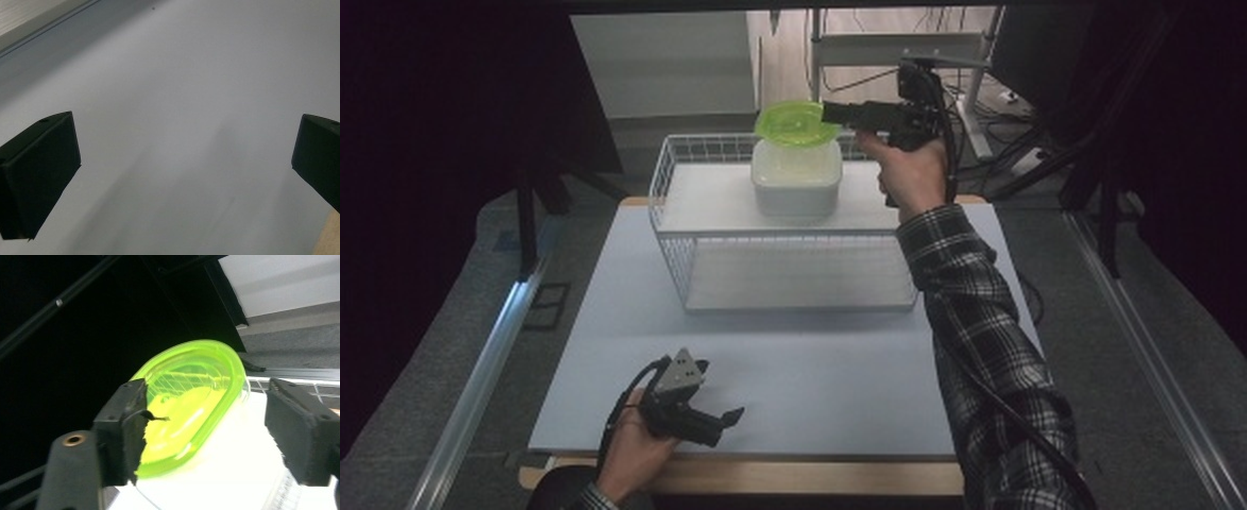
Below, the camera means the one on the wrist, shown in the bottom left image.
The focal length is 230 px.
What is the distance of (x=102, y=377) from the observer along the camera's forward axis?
1187 millimetres

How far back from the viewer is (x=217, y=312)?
4.460ft

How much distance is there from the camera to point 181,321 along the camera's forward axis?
1.421 meters

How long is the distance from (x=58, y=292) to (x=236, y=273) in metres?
1.235

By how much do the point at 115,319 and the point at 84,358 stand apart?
0.807ft

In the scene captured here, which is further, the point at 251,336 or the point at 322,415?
the point at 251,336

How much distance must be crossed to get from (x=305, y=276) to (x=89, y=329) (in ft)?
4.483

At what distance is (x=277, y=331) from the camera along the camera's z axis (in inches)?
64.60

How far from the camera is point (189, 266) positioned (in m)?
1.140

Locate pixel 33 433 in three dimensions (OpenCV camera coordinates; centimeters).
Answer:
(-59.1, 22.4, 104.7)

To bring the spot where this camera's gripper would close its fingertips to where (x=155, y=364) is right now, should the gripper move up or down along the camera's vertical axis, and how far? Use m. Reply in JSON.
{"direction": "up", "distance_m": 0.021}

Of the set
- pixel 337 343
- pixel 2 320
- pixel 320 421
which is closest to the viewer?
pixel 320 421

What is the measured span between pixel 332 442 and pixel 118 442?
66 mm

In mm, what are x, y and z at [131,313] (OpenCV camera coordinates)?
(-199, -357, 1218)

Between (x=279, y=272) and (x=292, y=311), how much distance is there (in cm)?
33.5

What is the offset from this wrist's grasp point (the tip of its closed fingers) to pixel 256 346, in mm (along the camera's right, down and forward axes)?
(629, -280, 1564)

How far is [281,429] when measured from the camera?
0.087 m

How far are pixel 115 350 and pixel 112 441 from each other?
117.1cm

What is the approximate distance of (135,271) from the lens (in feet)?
3.896

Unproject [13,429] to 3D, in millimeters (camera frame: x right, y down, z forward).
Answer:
(-645, 196, 1001)

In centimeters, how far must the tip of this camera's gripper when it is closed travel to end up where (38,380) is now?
107.8

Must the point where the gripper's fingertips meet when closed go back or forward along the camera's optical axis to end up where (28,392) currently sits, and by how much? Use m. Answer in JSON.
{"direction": "forward", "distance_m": 0.900}

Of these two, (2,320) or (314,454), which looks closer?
(314,454)

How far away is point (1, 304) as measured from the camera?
93.5 centimetres

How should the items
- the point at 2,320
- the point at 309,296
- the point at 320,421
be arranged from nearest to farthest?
1. the point at 320,421
2. the point at 2,320
3. the point at 309,296

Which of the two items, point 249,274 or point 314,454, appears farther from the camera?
point 249,274

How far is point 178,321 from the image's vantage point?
1412 mm
